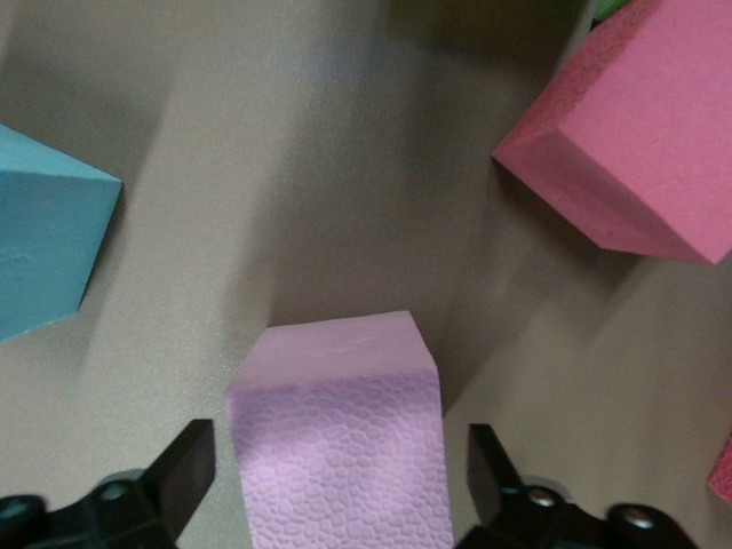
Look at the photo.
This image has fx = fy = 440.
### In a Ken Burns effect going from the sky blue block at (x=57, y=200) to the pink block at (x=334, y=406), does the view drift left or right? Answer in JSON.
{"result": "right"}

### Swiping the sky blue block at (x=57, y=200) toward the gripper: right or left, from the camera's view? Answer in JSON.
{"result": "right"}

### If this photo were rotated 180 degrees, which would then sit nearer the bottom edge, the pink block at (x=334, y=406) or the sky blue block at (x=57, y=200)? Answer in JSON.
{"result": "the sky blue block"}

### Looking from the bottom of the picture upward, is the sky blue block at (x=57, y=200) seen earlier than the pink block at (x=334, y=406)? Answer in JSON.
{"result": "no"}

